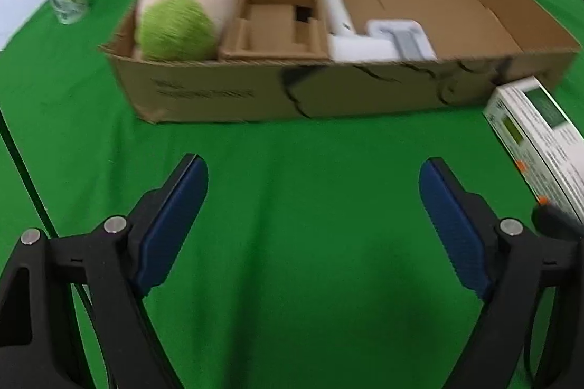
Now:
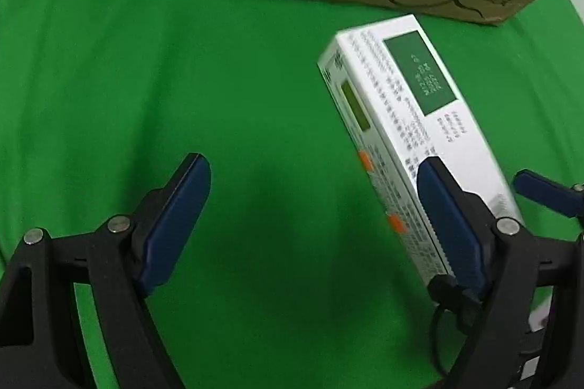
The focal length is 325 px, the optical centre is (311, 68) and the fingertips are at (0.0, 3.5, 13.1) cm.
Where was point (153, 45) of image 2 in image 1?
[260, 166]
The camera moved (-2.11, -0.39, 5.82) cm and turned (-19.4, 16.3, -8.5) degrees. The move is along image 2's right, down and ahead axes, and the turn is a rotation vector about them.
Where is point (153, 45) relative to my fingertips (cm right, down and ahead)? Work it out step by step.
Match in image 1: (260, 166)
Lens distortion: too large to triangulate
Depth ≈ 17.8 cm
Right of the camera ≈ -9.5 cm
Down from the camera ≈ -1.4 cm
From the fingertips = (right, down, depth) - fingertips = (-9.5, -1.4, 17.8) - (0.0, 3.5, 13.1) = (-9.5, -4.9, 4.7) cm
Would the fingertips close on that exact spot? no
